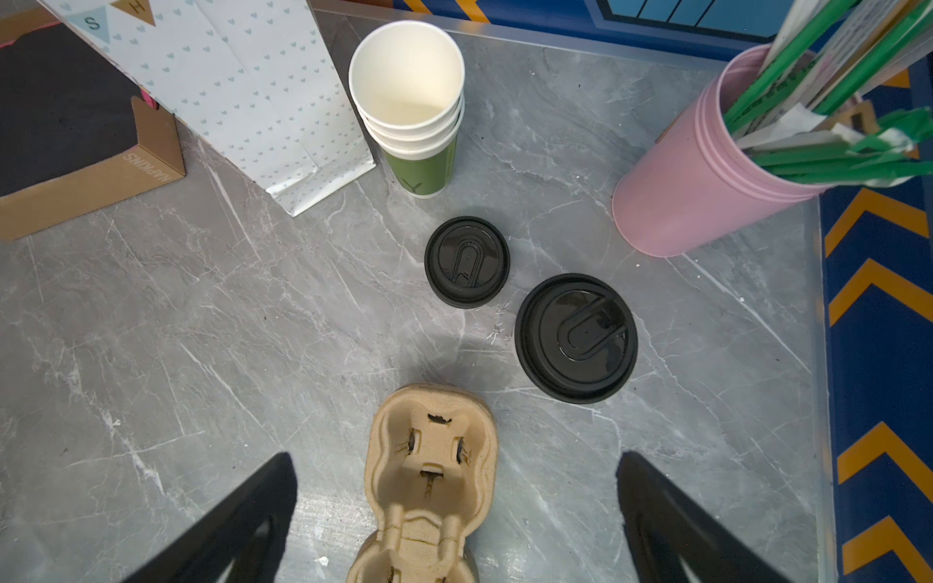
- If the wrist camera were aimed at the black lid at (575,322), which way should it pan to aim at the brown pulp cup carrier, right or left?
- Left
- If the black lid slid into the brown pulp cup carrier, which way would the brown pulp cup carrier get knocked from the camera's view, left or right?
- Left
